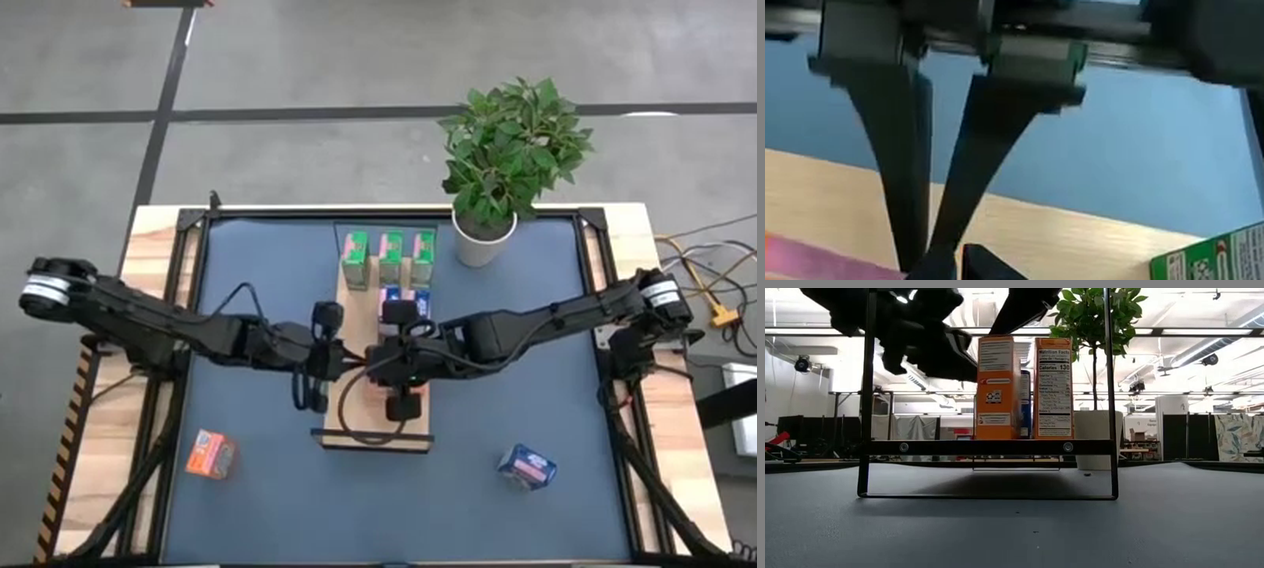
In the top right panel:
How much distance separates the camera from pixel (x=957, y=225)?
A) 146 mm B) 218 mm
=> A
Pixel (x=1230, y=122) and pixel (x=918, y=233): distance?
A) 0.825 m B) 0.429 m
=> B
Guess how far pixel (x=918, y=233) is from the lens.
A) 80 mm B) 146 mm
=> B
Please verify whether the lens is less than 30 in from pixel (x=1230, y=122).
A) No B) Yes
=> B
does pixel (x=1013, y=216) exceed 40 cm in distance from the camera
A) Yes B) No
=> B
